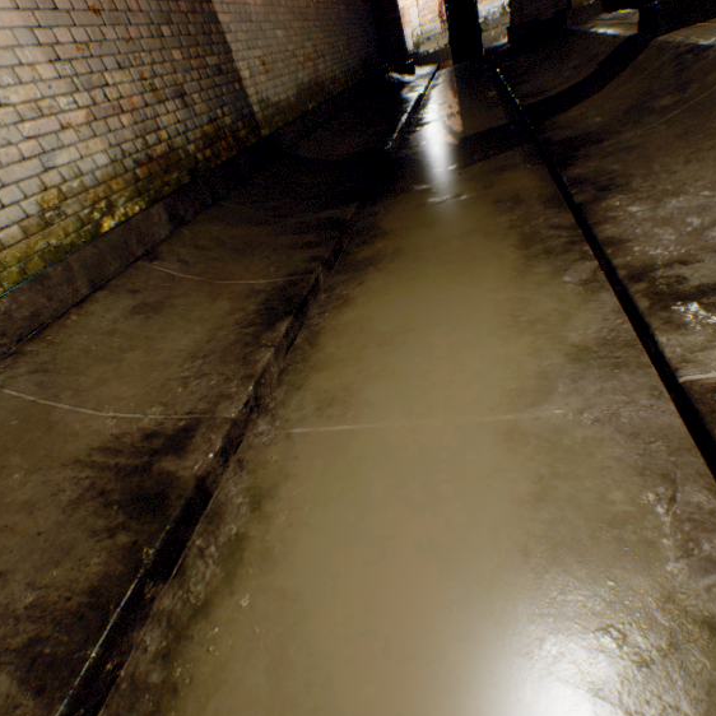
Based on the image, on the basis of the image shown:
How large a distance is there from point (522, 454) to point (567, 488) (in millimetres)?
172

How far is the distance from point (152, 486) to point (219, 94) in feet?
14.5

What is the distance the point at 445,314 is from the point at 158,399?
4.90 feet

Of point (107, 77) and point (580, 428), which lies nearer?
point (580, 428)

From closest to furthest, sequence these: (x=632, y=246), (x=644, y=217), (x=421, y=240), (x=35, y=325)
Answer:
1. (x=632, y=246)
2. (x=644, y=217)
3. (x=35, y=325)
4. (x=421, y=240)

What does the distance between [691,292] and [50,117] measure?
3.71m

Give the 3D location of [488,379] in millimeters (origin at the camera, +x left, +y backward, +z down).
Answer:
(-541, -1659, 84)

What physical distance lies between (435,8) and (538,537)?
3020 centimetres

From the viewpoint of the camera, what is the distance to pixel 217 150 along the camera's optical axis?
427 cm

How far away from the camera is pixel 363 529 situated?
4.35 feet

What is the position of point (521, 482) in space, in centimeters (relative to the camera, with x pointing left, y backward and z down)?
(-52, -127, 39)

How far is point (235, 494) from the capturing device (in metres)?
1.62

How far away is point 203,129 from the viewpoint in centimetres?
409

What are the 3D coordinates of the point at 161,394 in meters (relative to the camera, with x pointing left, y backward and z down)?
(0.96, -2.06, 0.17)

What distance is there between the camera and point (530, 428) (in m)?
1.41

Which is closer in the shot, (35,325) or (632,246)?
(632,246)

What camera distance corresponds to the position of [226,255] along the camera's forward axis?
127 inches

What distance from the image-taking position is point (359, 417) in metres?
1.73

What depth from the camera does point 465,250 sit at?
261cm

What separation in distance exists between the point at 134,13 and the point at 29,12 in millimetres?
1067

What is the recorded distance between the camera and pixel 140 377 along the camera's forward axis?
7.19 feet

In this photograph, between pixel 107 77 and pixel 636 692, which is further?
pixel 107 77

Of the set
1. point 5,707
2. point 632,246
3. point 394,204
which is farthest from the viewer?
point 394,204
